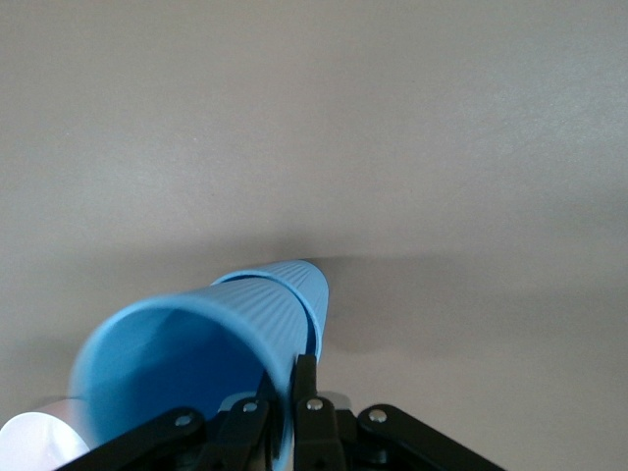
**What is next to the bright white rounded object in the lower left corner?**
A light blue cup is next to the white object.

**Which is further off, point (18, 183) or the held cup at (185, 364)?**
Point (18, 183).

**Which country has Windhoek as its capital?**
Namibia

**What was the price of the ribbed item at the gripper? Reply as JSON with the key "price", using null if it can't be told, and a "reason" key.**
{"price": null, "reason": "The photo shows no price, so it can't be told."}

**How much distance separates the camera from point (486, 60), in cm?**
27.3 centimetres.

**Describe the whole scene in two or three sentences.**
A black gripper is at the bottom of the view, with its fingers at the rim of a light blue ribbed cup. Another light blue ribbed shape sits right behind it, and a bright white rounded object with a pinkish edge is partly visible in the lower left corner. The background is a plain greyish-beige surface with soft shadows.

